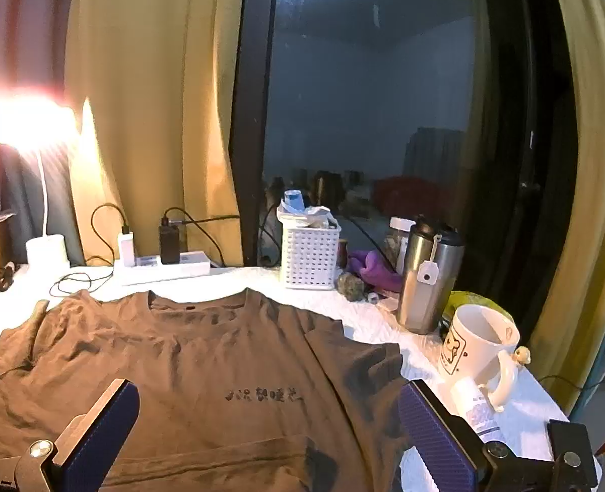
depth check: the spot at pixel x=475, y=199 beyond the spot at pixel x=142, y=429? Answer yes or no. yes
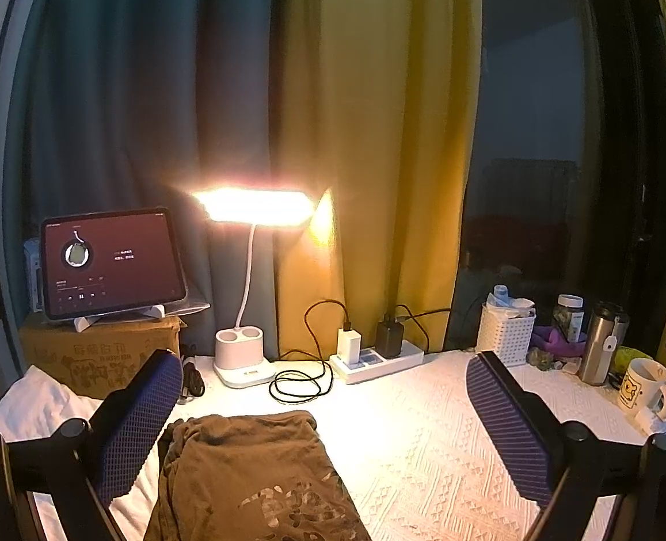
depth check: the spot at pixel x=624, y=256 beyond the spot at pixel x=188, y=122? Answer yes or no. yes
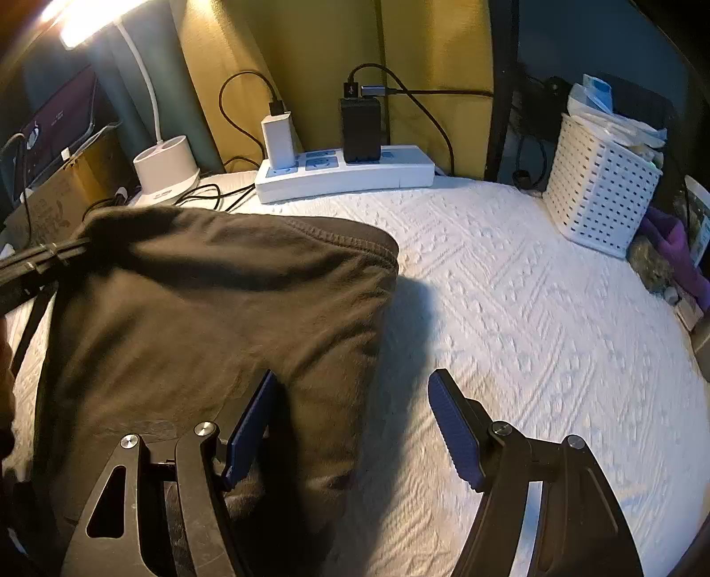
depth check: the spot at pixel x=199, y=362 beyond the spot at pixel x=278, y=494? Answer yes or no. yes
